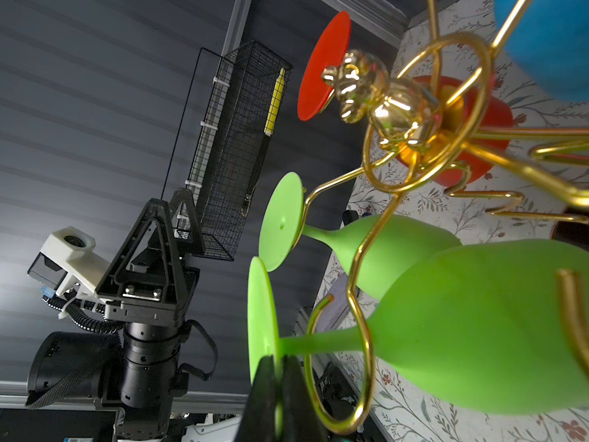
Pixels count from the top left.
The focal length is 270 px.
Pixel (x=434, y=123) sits 11.4 cm from the camera.
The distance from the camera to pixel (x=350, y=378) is 53.8 cm.
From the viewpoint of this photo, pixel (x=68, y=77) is 49.2 cm away.
